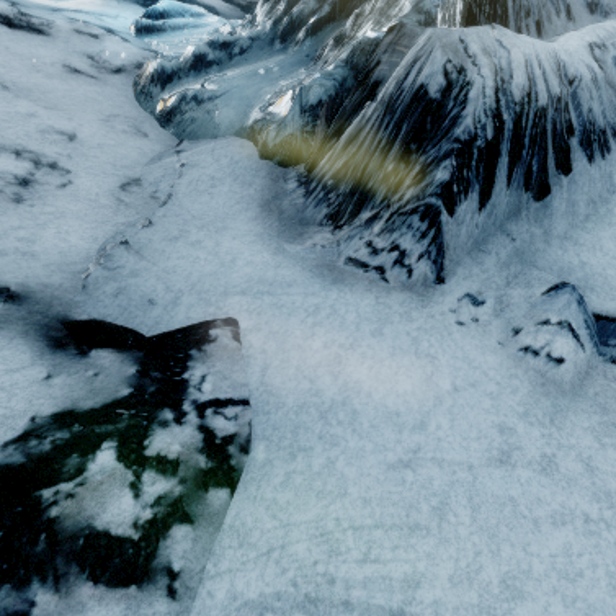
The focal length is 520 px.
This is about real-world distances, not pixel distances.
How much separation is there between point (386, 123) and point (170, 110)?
4.78 m

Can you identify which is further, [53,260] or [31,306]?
[53,260]

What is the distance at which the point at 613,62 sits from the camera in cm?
647

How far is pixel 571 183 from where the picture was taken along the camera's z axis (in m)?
5.69

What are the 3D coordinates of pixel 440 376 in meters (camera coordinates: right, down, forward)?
(1.10, 0.54, 4.36)

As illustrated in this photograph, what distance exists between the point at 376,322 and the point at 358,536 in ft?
6.05

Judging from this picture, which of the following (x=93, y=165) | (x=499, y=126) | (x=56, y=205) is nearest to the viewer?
(x=499, y=126)

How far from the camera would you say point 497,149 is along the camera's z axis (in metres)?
5.15

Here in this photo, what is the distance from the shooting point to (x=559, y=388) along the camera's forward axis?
433 centimetres

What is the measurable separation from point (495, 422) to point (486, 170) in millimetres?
2520

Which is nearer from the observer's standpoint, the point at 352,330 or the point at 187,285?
the point at 352,330

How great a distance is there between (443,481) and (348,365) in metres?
1.16

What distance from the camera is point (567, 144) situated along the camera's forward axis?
5705 millimetres

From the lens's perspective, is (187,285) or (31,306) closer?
(31,306)

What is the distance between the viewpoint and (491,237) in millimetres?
5332

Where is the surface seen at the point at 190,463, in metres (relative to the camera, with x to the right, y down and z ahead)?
(-0.78, 1.01, 3.71)

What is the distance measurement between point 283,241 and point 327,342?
201cm

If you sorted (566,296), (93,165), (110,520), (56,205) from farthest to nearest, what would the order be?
(93,165)
(56,205)
(566,296)
(110,520)

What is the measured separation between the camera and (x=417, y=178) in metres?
5.22

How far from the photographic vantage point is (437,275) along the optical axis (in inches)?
200

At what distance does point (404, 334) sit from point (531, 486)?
154 centimetres

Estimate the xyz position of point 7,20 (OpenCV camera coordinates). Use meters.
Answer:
(-6.08, -5.85, 10.18)

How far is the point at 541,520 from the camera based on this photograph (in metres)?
3.48
